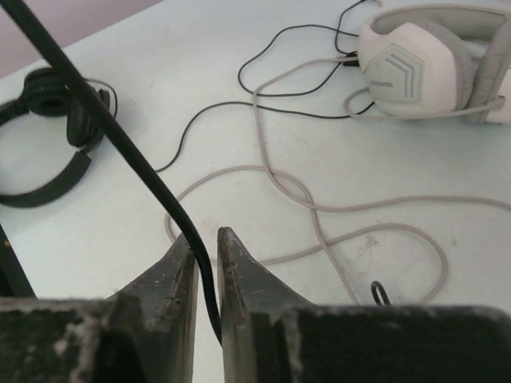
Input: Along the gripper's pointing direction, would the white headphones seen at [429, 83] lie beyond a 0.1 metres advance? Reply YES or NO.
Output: YES
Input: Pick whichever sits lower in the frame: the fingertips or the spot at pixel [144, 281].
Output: the spot at pixel [144, 281]
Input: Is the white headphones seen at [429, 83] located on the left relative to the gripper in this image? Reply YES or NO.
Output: NO
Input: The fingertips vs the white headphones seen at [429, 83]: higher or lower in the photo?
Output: lower
